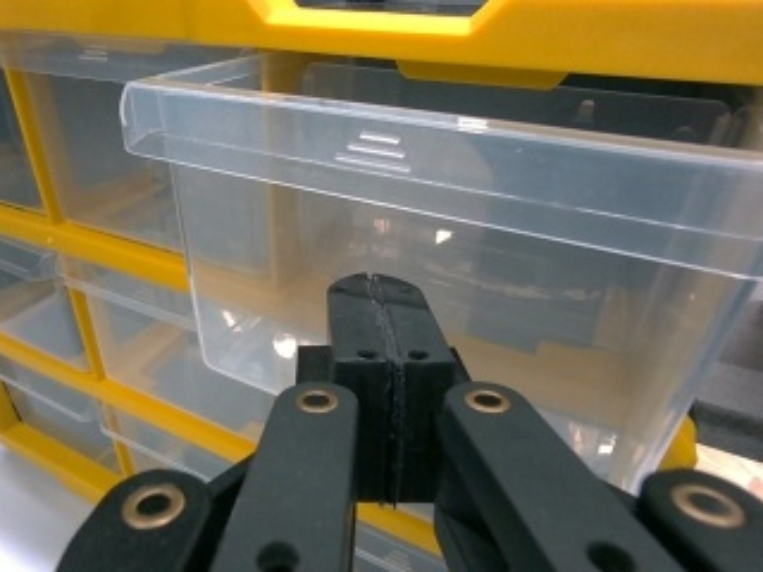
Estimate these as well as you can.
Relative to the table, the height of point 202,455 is 109 mm.
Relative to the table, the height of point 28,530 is 0 mm.
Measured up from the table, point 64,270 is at 199 mm.
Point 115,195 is 239 mm above the table.
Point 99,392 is 120 mm above the table.
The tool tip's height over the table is 256 mm.
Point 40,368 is 117 mm above the table.
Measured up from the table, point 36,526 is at 0 mm.
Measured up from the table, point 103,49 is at 298 mm.
